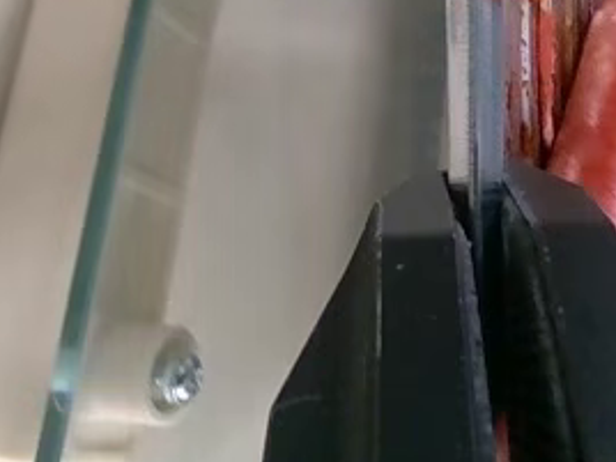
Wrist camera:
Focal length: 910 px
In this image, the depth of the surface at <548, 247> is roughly 7.3cm.
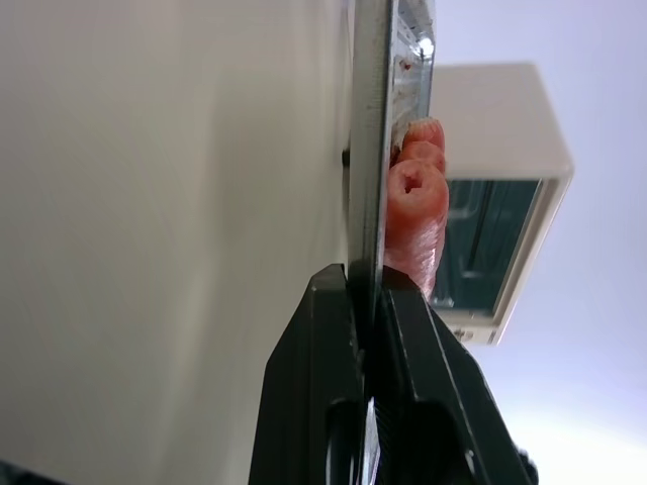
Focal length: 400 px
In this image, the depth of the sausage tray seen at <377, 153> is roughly 6.6cm.
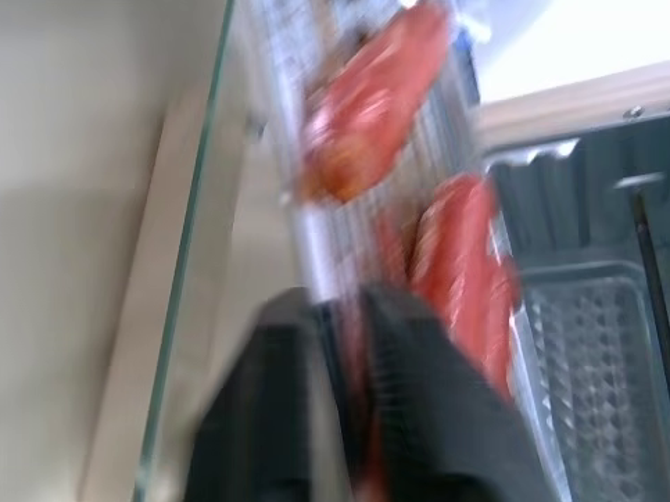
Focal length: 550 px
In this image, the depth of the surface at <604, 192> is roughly 31.7cm.
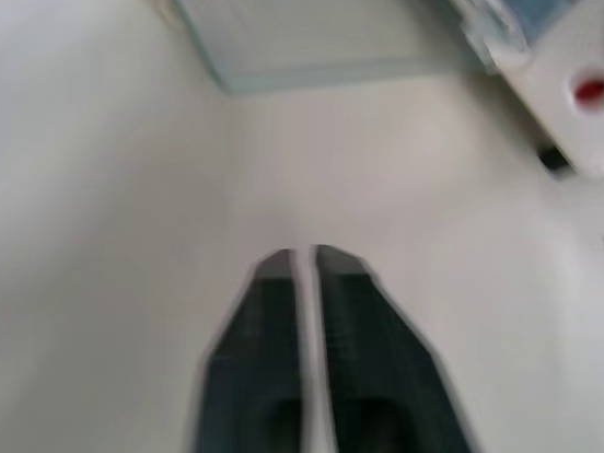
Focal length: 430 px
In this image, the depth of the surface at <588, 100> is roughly 18.8cm.
